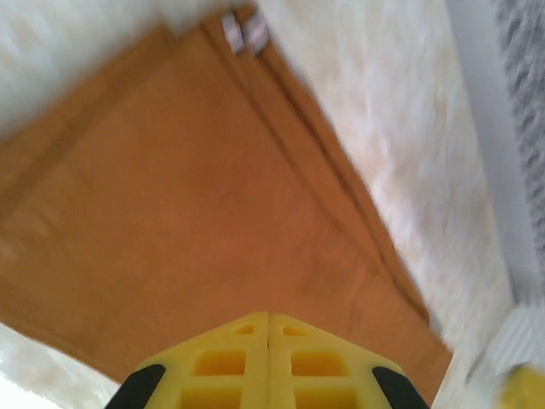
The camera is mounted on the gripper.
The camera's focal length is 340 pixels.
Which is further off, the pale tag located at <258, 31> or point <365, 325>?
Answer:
point <365, 325>
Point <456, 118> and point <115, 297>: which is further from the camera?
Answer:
point <456, 118>
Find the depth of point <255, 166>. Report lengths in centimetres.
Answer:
~26.1 centimeters
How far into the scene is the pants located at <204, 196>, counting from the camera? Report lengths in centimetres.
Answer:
~24.2 centimeters
